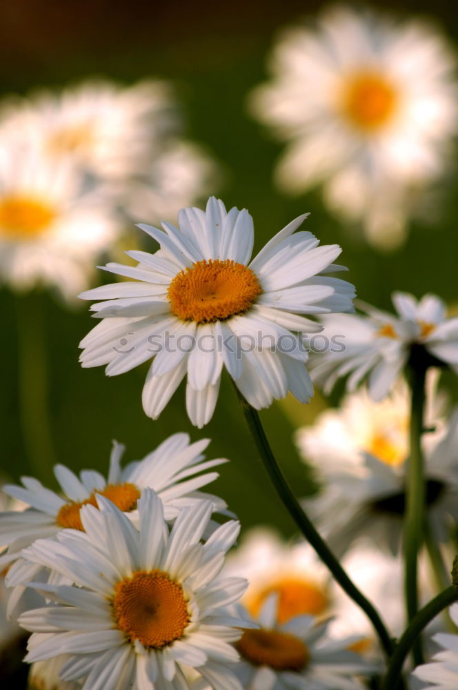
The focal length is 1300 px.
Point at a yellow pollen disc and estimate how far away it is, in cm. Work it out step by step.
Pixel: (213, 290)
Endpoints: (169, 299), (259, 281)
Apparent size = √((259 - 169)² + (299 - 281)²) = 92 px
Real size ≈ 2.1 cm
Depth = focal length × real size / apparent size = 1300 × 2.1 / 92 = 29.7 cm
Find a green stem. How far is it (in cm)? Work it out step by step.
Pixel: (414, 496)
Endpoints: (414, 352), (414, 662)
Apparent size = 662 - 352 = 310 px
Real size ≈ 7.7 cm
Depth = focal length × real size / apparent size = 1300 × 7.7 / 310 = 32.3 cm
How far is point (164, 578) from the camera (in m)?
0.29
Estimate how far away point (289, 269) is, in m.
0.30
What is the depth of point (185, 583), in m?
0.29
